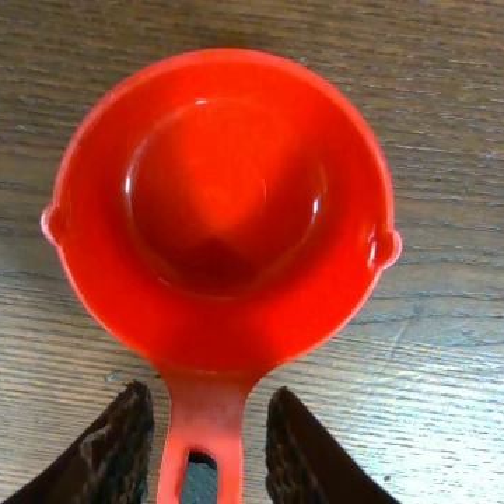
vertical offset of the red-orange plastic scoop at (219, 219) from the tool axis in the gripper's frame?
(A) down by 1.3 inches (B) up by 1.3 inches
B
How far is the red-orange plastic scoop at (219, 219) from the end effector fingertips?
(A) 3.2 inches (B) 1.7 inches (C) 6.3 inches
B
